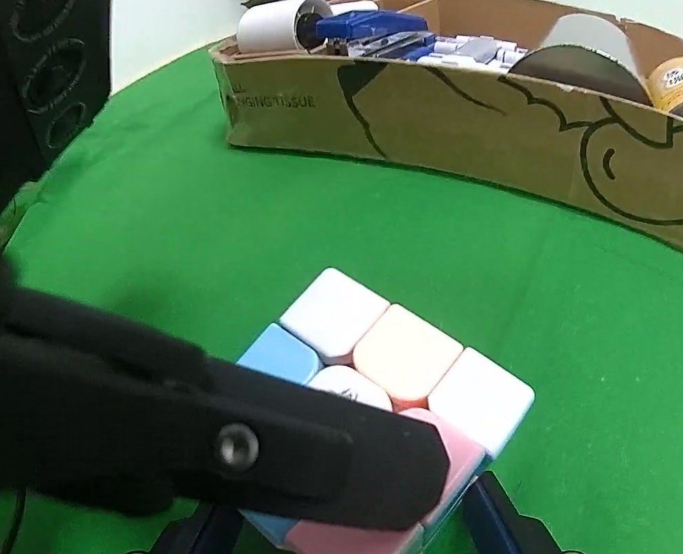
Q: Find which of the long open cardboard box at [557, 125] and the point at [468, 194] lies farther from the camera. Answer in a sentence.
A: Between the long open cardboard box at [557, 125] and the point at [468, 194], the one lying at greater depth is the point at [468, 194].
Q: So is the point at [411, 409] further from the camera than 23 cm, would you say? True or false?
A: False
Q: How far off is the point at [303, 342] from whoever took this picture? A rough figure will do. Answer in a sentence.
A: Measured from the camera, the point at [303, 342] is 11 cm away.
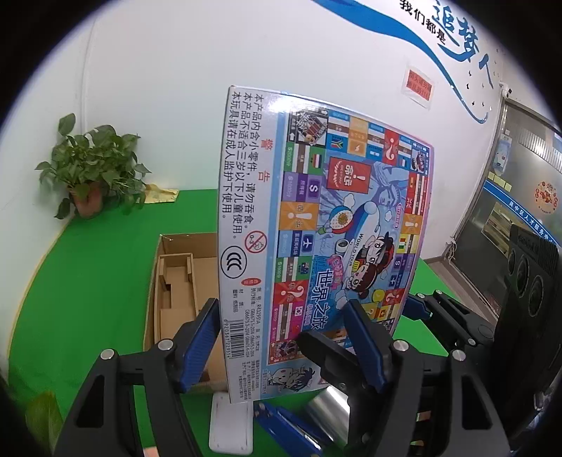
Q: Find which of the carton at [183, 281] and the point at [186, 231] lies farther from the camera. Answer in a sentence.
A: Between the carton at [183, 281] and the point at [186, 231], the one lying at greater depth is the point at [186, 231].
Q: So is the point at [272, 155] further from the camera than 5 cm, would you say? True or false?
A: True
Q: How far off is the game box at [316, 246] from whoever took this picture? A rough figure will do. Answer in a sentence.
A: Measured from the camera, the game box at [316, 246] is 10 cm away.
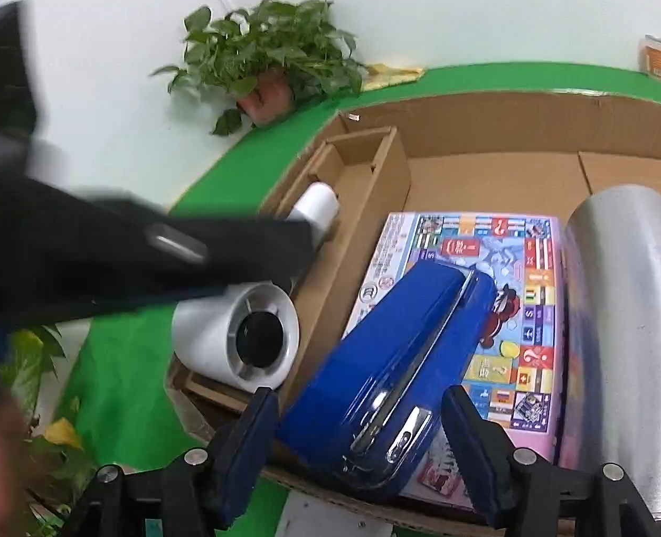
Q: Find which of the colourful board-game box at [511, 310] and the blue stapler at [389, 378] lies farther from the camera. Answer in a sentence.
A: Between the colourful board-game box at [511, 310] and the blue stapler at [389, 378], the one lying at greater depth is the colourful board-game box.
Q: So is the point at [219, 335] further from the camera than 20 cm, would you say? True or false?
A: False
Q: How far off is the open cardboard box at [516, 120] from whoever took this picture? A rough figure will do. Answer in a sentence.
A: Measured from the camera, the open cardboard box at [516, 120] is 25 cm away.
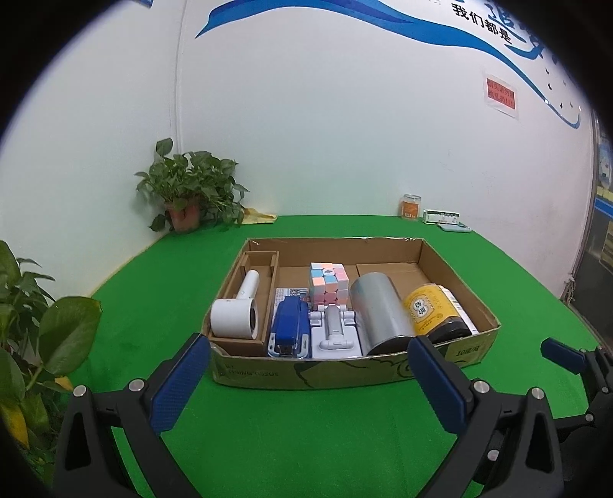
Q: Find which of the white folding stand at [335, 333] and the green felt table at [306, 430] lies farther from the camera. Answer in a sentence.
A: Between the white folding stand at [335, 333] and the green felt table at [306, 430], the one lying at greater depth is the white folding stand.
Q: So is the yellow-labelled jar at [431, 313] further from the camera than 60 cm, would you say? True or false?
A: False
Q: How far off is the point at [280, 376] from whoever took this picture? A rough figure will do. Answer in a sentence.
A: Measured from the camera, the point at [280, 376] is 27 cm away.
